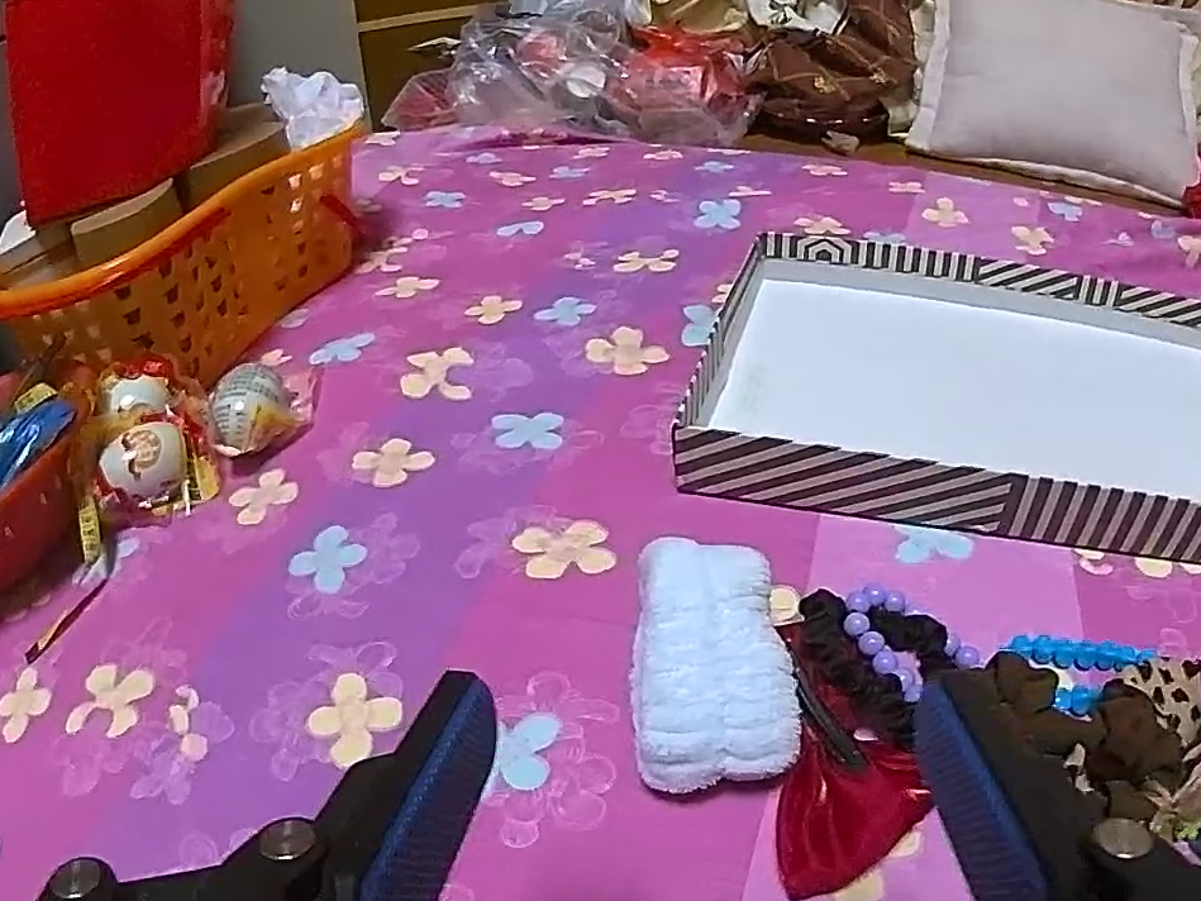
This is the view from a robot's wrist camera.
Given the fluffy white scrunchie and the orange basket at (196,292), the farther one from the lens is the orange basket.
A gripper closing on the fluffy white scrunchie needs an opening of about 5 cm.
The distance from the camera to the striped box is 34 cm.
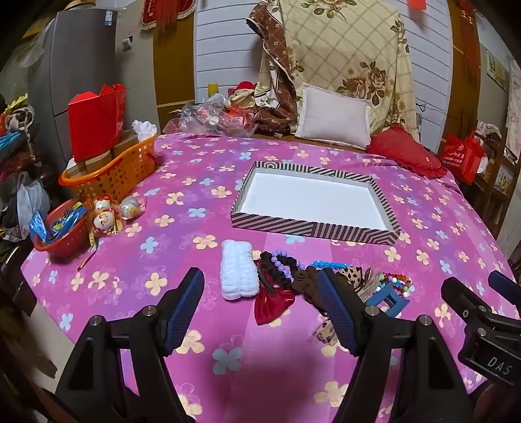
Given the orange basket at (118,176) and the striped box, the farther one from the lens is the orange basket.
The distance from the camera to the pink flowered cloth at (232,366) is 18 cm.
